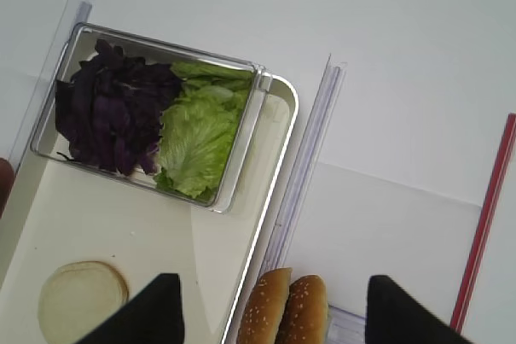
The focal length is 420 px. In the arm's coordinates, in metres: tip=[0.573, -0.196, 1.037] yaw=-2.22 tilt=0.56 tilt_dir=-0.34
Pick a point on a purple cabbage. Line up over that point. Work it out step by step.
Purple cabbage: pixel (111, 106)
Going straight down, the gripper lands at: (327, 272)
Gap right in the image ≈ -0.195 m
Gap up in the image ≈ 0.151 m
Image right, in the arm's axes = (cos(yaw), sin(yaw)) = (cos(-2.22), sin(-2.22)) = (-0.605, -0.797)
Image up, in the arm's axes = (-sin(yaw), cos(yaw)) = (0.797, -0.605)
Move = gap right * image right + gap up * image up = -0.195 * (-0.605, -0.797) + 0.151 * (0.797, -0.605) = (0.238, 0.064) m
Goal = tip + move = (0.573, -0.196) + (0.238, 0.064) = (0.811, -0.132) m
Length of the move = sqrt(0.238^2 + 0.064^2) = 0.246 m
Lined up already (within 0.02 m)? 0.246 >= 0.02, so no
